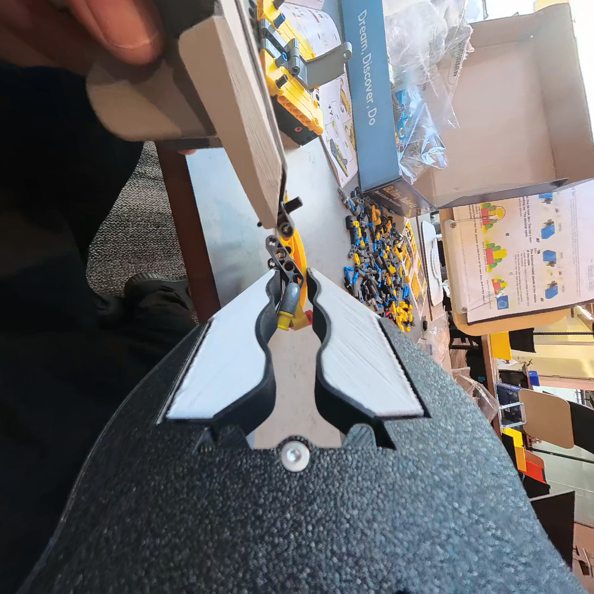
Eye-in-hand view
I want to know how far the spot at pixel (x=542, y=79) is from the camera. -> About 18.8 in.
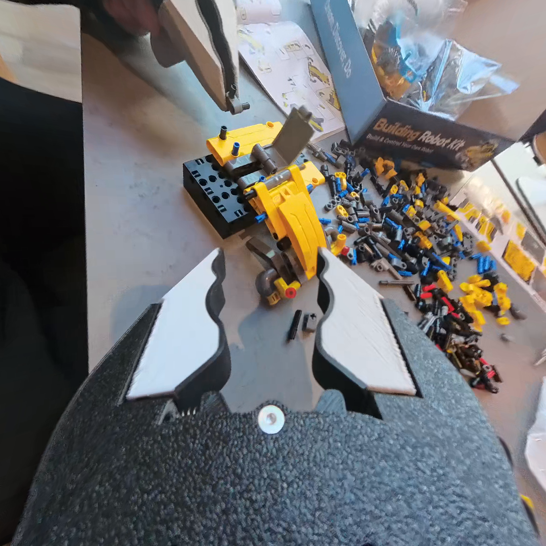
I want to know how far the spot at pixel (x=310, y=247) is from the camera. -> About 6.4 in.
